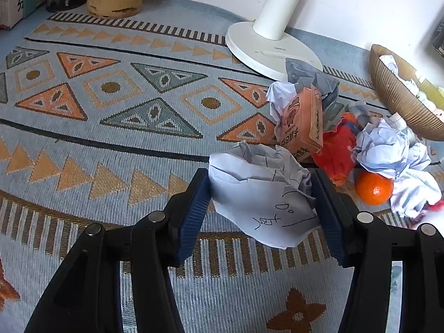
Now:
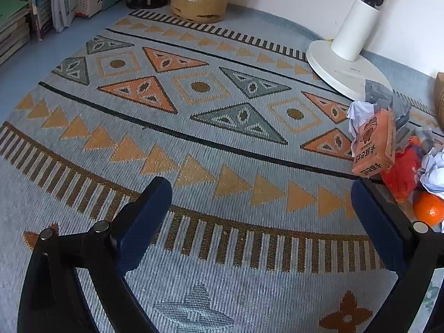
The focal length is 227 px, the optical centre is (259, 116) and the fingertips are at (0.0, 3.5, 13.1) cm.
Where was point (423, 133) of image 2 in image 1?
[357, 108]
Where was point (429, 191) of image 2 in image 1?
[369, 170]
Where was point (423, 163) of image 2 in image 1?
[358, 141]
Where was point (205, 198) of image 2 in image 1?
[119, 208]
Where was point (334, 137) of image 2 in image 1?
[256, 123]
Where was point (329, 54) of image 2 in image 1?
[251, 35]
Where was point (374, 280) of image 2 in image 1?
[321, 273]
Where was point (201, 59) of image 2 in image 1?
[113, 57]
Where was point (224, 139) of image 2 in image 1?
[134, 141]
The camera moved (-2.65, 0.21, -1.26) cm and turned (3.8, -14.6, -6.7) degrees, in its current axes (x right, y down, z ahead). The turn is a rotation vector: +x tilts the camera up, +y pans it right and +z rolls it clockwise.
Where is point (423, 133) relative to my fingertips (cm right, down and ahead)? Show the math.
Same point in image 1: (357, 108)
Lens distortion: too large to triangulate
Depth ≈ 22.0 cm
Right of the camera ≈ 19.7 cm
Down from the camera ≈ 2.1 cm
From the fingertips = (right, down, depth) - fingertips = (19.7, 2.1, 22.0) - (0.0, 3.5, 13.1) = (19.7, -1.4, 8.9) cm
Would the fingertips close on that exact spot? no
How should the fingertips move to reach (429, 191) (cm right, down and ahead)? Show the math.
Same point in image 1: (369, 170)
Lens distortion: too large to triangulate
Depth ≈ 15.7 cm
Right of the camera ≈ 15.7 cm
Down from the camera ≈ 6.9 cm
From the fingertips = (right, down, depth) - fingertips = (15.7, 6.9, 15.7) - (0.0, 3.5, 13.1) = (15.7, 3.4, 2.6) cm
Would the fingertips close on that exact spot? no
